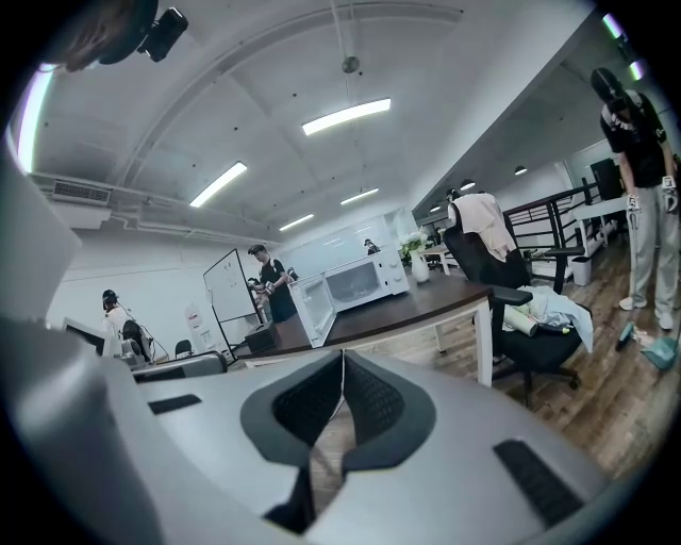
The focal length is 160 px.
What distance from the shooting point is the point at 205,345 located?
2.401 metres

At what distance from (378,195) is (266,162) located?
136.01 inches

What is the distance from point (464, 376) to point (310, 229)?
5.523 m

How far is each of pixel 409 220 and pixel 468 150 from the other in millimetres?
2934

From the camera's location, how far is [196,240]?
9.777ft

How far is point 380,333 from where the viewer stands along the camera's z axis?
0.559 metres

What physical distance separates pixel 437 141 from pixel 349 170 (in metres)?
2.719

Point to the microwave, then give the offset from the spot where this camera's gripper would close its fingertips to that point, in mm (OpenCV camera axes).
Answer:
(356, 281), offset (79, 1, 790)

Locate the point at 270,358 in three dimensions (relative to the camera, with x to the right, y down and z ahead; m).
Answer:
(-0.342, 0.402, 0.658)

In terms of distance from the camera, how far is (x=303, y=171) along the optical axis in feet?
12.589

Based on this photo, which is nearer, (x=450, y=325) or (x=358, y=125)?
(x=450, y=325)

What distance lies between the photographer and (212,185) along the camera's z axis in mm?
1868

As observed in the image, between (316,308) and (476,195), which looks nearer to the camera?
(316,308)

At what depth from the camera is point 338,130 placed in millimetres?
2758

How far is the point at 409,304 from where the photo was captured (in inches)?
25.88

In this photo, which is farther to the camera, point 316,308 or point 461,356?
point 461,356

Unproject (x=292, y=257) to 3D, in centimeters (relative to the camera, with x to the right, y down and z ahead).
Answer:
(-185.7, -53.3, 553.8)

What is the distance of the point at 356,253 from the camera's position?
5.079m
